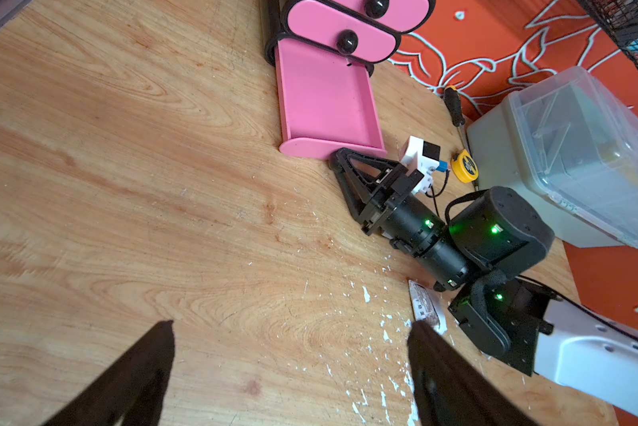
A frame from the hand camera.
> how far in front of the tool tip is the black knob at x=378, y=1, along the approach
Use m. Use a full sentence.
The fingertips would draw level with the black knob at x=378, y=1 after a forward move of 0.327 m.
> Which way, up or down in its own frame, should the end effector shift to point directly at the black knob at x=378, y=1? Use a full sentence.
For pointing at the black knob at x=378, y=1, the required vertical shift in the end effector's frame is up.
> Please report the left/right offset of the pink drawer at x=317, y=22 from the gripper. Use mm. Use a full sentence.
The horizontal offset in the image from the tool tip to the pink drawer at x=317, y=22 is 41 mm right.
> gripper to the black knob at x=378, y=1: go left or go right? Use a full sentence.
To grasp the black knob at x=378, y=1, the jaws have to slide right.
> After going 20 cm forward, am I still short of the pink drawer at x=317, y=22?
yes
